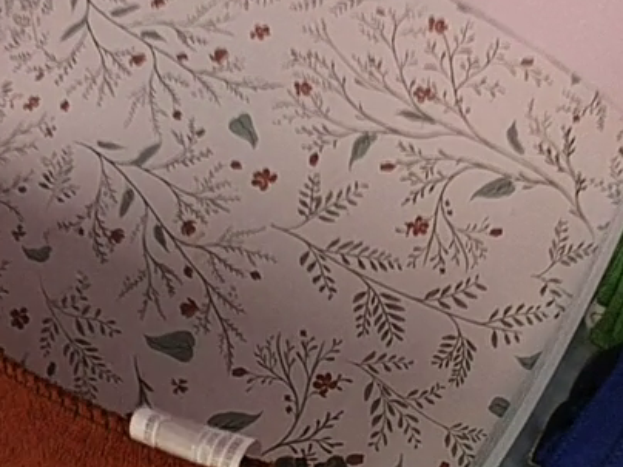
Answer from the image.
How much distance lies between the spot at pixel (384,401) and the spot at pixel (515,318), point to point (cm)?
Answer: 9.3 centimeters
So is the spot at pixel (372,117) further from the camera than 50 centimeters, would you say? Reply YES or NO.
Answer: NO
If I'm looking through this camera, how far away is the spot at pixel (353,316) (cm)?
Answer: 31.0 centimeters
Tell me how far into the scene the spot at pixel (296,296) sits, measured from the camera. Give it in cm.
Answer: 31.8 centimeters
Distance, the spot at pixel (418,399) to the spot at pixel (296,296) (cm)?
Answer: 9.6 centimeters
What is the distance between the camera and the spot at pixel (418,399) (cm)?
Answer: 28.6 centimeters
